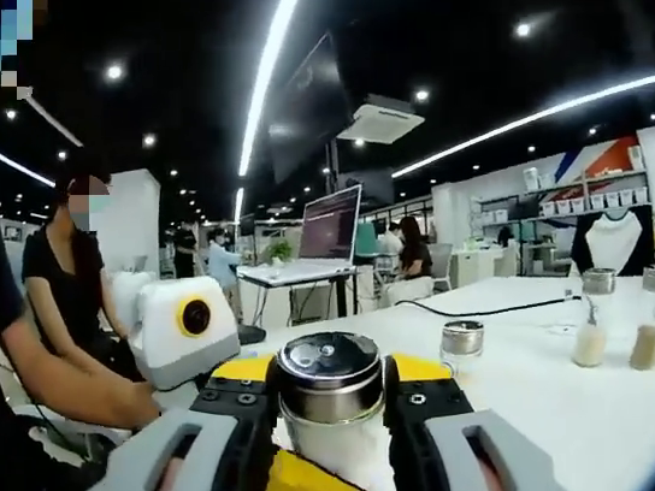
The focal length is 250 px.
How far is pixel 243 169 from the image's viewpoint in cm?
463.1

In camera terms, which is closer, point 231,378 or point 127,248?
point 231,378

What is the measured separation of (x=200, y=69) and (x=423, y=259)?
3.00m

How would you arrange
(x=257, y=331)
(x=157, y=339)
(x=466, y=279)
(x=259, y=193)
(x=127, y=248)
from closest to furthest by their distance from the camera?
(x=157, y=339) < (x=257, y=331) < (x=466, y=279) < (x=127, y=248) < (x=259, y=193)

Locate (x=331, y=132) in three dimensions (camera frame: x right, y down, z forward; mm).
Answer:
(11, -310, 653)

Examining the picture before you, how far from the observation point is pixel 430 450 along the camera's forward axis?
0.04 metres

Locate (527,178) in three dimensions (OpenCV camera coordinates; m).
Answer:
(3.931, -1.310, 3.716)

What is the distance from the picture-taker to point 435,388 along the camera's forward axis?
71 millimetres

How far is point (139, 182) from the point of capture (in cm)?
357.1

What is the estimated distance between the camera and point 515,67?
70.67 inches

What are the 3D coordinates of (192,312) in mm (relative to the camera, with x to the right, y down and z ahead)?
(-82, 41, 135)

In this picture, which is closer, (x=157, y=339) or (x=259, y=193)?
(x=157, y=339)

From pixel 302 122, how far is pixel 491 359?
83.4 cm

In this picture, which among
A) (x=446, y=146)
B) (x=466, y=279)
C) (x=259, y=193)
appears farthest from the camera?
(x=259, y=193)

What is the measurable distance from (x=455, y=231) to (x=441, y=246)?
3291mm

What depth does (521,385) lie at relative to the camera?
19.3 cm

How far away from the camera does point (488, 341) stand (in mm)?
346

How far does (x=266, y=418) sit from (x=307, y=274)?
58.3cm

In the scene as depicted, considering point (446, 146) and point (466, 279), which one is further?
point (446, 146)

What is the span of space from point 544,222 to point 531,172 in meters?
1.01

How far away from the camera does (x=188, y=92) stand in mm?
2269

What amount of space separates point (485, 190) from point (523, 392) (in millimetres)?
5773

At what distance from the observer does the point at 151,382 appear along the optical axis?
115 millimetres
